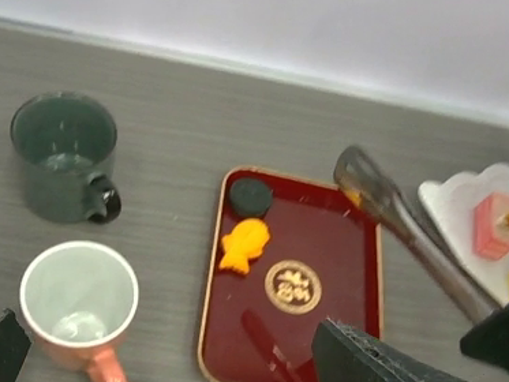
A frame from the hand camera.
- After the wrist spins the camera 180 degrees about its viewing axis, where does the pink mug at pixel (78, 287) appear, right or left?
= right
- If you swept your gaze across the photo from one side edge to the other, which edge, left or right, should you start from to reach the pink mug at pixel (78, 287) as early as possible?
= left
